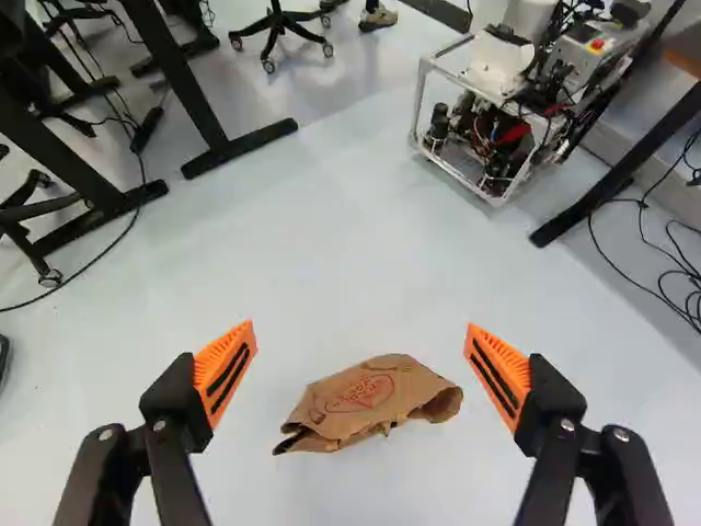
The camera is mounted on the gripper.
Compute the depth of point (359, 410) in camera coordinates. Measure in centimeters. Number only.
57.6
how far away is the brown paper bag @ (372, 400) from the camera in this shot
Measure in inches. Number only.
23.9
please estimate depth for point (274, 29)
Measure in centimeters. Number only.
154.0
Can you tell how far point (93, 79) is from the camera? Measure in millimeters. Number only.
1613
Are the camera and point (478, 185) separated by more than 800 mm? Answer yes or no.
Yes.
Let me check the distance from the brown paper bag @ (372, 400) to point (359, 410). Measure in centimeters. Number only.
4.5
